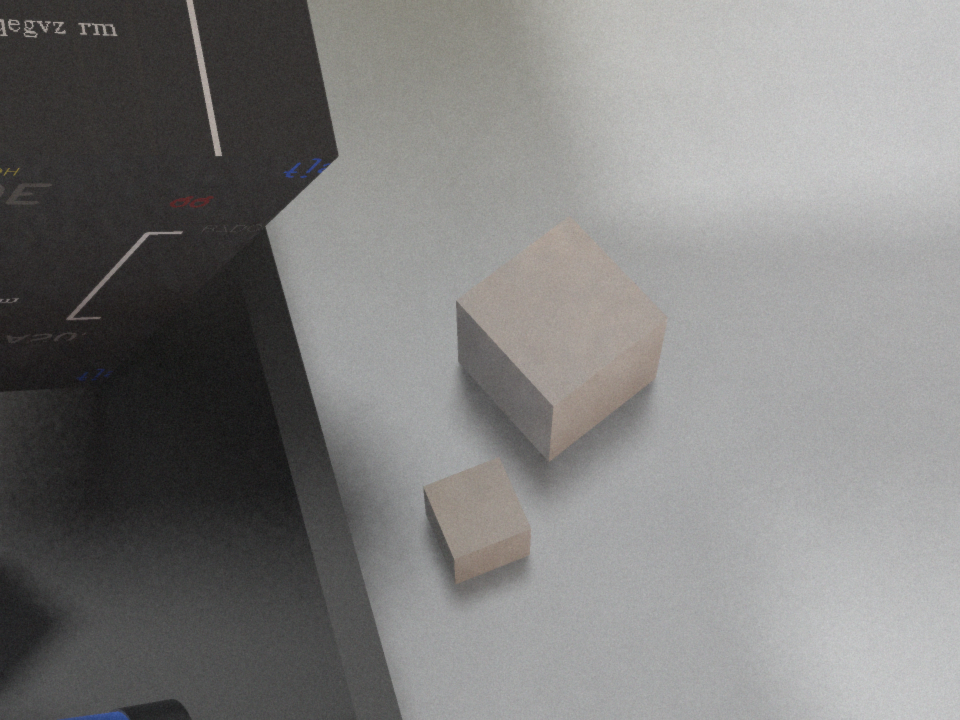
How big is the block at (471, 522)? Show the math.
Actual size: about 2.8 cm
Endpoints: (436, 536), (519, 503)
Size in pixels = sqrt((519 - 436)^2 + (536 - 503)^2) = 89 px
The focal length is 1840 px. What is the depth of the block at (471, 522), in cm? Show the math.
Depth = focal length * actual size / size in pixels = 1840 * 2.8 / 89 = 57.9 cm
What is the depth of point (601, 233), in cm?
64.2
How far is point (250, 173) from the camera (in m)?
0.46
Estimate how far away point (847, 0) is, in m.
0.68
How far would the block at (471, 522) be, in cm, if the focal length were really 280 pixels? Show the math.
Depth = focal length * actual size / size in pixels = 280 * 2.8 / 89 = 8.8 cm
